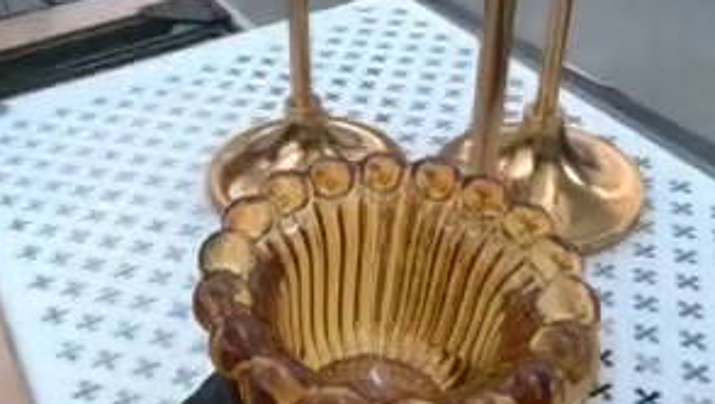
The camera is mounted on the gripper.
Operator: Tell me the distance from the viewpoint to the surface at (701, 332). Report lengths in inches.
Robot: 8.1
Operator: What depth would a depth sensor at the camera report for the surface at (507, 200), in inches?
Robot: 4.0
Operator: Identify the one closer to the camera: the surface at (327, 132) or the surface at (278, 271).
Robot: surface at (278, 271)
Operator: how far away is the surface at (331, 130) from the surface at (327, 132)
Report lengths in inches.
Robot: 0.2
